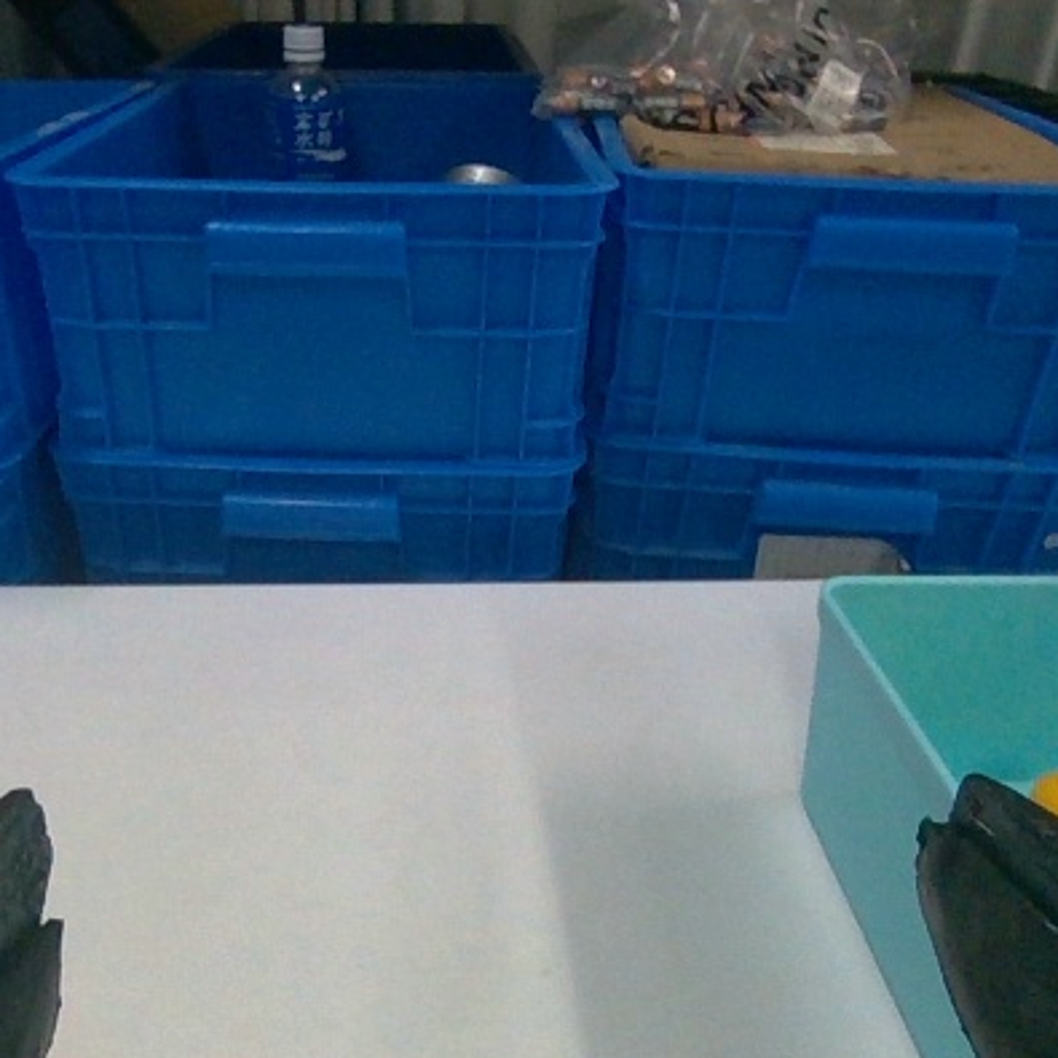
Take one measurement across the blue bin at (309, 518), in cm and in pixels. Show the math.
Actual size ≈ 29.6 cm
Edges: (75, 516), (565, 521)
Size in pixels = sqrt((565 - 75)^2 + (521 - 516)^2) = 490 px
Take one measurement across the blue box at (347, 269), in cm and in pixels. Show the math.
Actual size ≈ 29.2 cm
Edges: (41, 269), (590, 269)
Size in pixels = 590 - 41 = 549 px
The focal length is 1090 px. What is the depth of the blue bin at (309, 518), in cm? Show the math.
Depth = focal length * actual size / size in pixels = 1090 * 29.6 / 490 = 65.8 cm
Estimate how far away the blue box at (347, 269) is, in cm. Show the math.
Depth = focal length * actual size / size in pixels = 1090 * 29.2 / 549 = 58.0 cm
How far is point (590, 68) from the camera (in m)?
0.764
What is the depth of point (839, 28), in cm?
76.7
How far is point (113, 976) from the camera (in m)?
0.382
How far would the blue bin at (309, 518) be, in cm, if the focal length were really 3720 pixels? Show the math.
Depth = focal length * actual size / size in pixels = 3720 * 29.6 / 490 = 224.7 cm
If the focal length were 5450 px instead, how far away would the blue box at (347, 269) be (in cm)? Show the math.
Depth = focal length * actual size / size in pixels = 5450 * 29.2 / 549 = 289.9 cm
